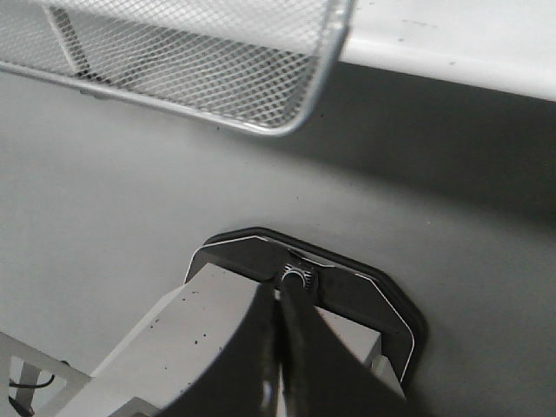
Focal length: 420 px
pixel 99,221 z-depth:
1219 millimetres
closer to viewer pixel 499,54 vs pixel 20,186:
pixel 499,54
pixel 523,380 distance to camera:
916 millimetres
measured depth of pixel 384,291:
940 millimetres
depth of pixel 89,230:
1237 millimetres
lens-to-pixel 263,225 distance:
1049 millimetres
